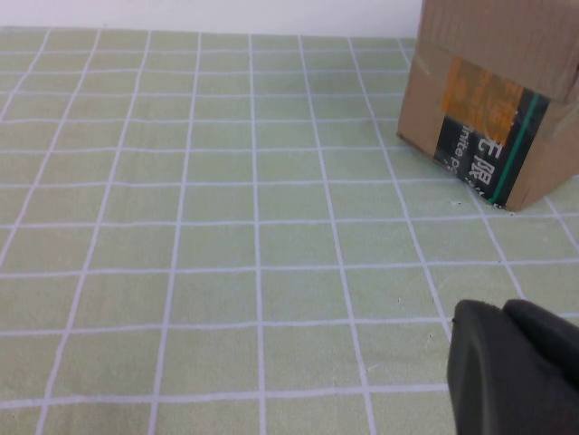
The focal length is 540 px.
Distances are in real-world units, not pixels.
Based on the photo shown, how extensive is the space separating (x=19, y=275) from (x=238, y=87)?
0.260 meters

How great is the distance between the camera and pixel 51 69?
524mm

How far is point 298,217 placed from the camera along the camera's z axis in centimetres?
37.0

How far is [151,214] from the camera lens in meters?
0.376

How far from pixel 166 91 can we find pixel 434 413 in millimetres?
363

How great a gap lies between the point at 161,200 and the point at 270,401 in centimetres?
17.6

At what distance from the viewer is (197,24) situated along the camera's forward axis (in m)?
0.575

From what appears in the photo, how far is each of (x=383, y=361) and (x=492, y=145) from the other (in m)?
0.164

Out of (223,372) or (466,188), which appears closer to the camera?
(223,372)

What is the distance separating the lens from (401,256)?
13.37 inches

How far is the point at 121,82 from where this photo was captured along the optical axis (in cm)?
51.0

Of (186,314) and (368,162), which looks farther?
(368,162)

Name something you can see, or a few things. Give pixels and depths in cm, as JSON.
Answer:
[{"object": "box", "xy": [501, 91], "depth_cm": 33.3}]

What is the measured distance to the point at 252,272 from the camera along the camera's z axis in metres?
0.334

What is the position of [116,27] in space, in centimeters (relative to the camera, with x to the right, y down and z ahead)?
(-17.9, -20.9, 58.3)

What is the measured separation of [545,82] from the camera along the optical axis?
0.307m

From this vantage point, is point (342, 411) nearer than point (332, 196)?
Yes

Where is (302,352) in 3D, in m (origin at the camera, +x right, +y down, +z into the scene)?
(0.009, 0.068, 0.290)
